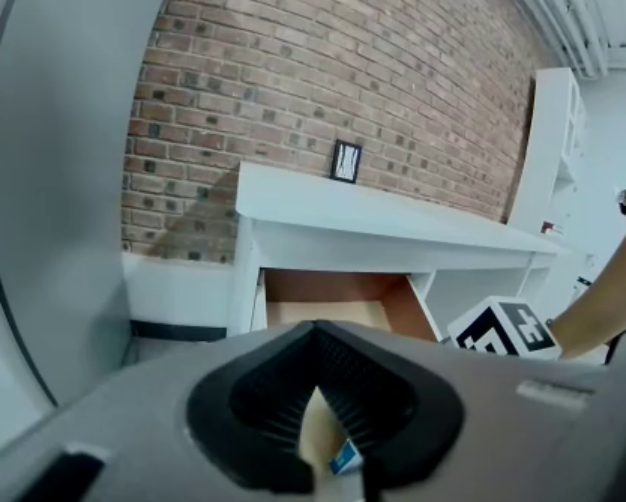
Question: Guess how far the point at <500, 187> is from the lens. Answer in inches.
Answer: Its depth is about 48.9 in.

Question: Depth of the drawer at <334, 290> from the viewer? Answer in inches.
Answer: The depth is 16.7 in.

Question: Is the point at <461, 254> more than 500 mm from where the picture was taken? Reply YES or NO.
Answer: NO

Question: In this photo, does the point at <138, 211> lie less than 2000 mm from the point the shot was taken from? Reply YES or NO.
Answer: YES

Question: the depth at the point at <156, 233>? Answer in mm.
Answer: About 701 mm.

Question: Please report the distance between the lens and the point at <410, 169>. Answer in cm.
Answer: It's roughly 93.2 cm from the lens.

